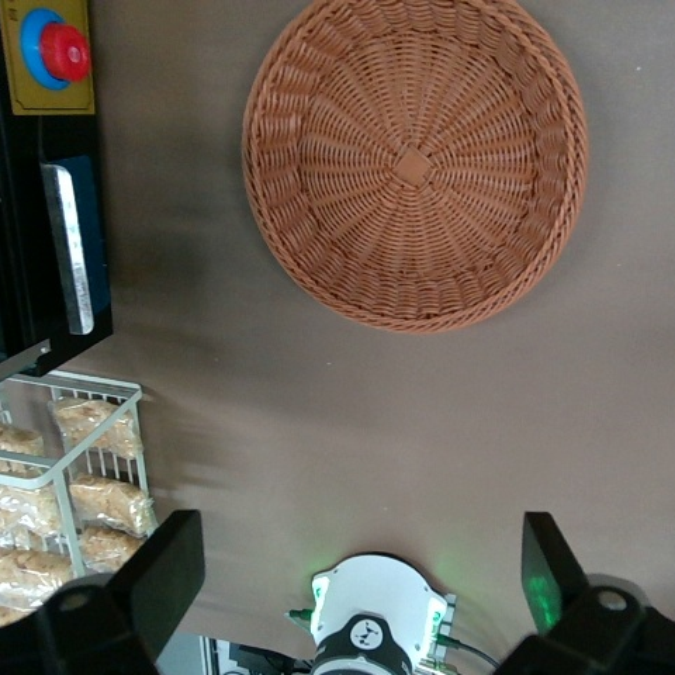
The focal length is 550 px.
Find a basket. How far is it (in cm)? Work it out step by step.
Position in the image: (415, 158)
Endpoints: (245, 166), (585, 166)
Span in the image = 585 - 245 = 340 px
Real span ~ 28.9 cm
Distance from the camera = focal length * real span / span in the image = 550 * 28.9 / 340 = 46.8 cm
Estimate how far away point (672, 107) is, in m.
0.458
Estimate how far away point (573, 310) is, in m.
0.547
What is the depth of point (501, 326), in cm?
56.6
